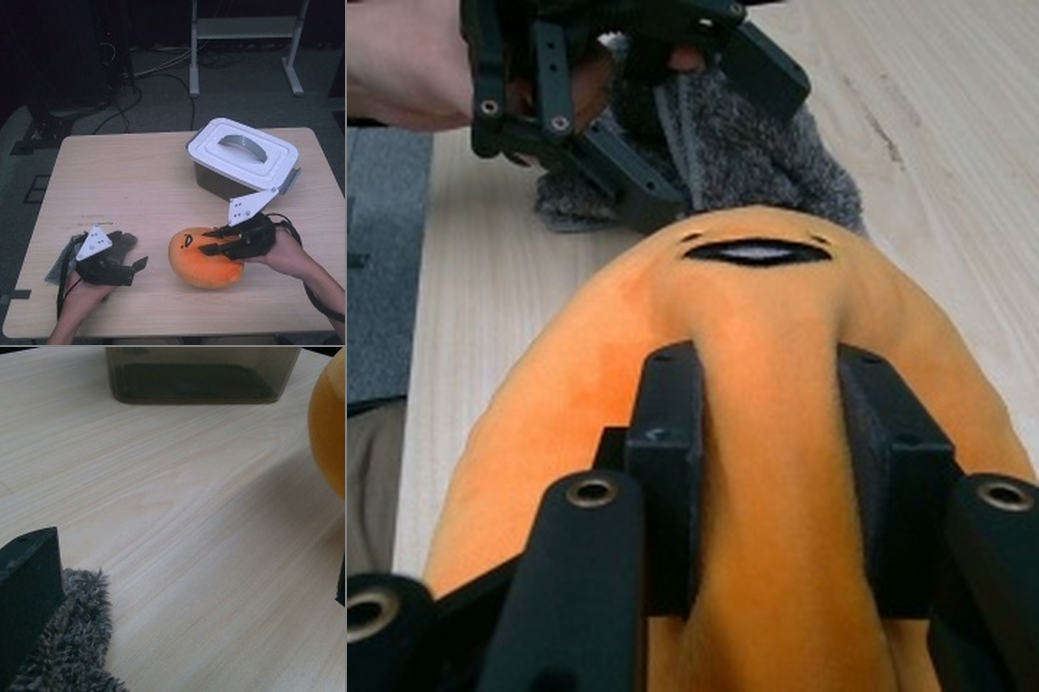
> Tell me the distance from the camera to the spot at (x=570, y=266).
The camera's distance to the spot at (x=570, y=266) comes out to 316 millimeters.
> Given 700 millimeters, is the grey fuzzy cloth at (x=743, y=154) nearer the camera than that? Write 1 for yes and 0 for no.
1
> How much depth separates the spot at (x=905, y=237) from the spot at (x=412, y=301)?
How much farther the spot at (x=412, y=301) is than the spot at (x=905, y=237) from the camera: 898 millimeters.
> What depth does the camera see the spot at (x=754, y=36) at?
Seen from the camera, the spot at (x=754, y=36) lies at a depth of 261 millimeters.
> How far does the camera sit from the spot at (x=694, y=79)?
Along the camera's viewing axis, the spot at (x=694, y=79) is 287 millimeters out.
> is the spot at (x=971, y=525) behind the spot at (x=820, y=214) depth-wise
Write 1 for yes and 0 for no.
0
